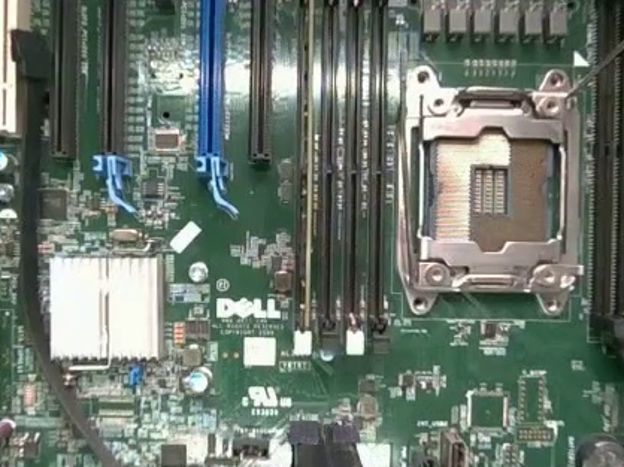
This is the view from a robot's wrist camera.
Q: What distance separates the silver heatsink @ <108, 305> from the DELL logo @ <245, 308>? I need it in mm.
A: 56 millimetres
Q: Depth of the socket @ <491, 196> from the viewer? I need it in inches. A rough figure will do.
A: 10 inches
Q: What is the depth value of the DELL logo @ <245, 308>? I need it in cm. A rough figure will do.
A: 24 centimetres
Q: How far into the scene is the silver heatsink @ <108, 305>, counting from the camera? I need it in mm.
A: 234 millimetres
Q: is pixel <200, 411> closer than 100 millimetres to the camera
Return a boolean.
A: false
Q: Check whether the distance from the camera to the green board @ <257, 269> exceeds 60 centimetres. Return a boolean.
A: false
